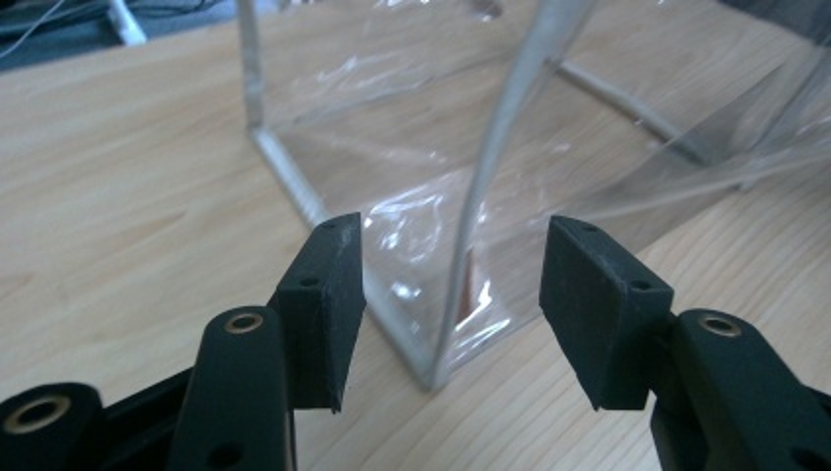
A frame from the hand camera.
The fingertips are 90 mm off the table.
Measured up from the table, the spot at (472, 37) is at 0 mm.
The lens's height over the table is 183 mm.
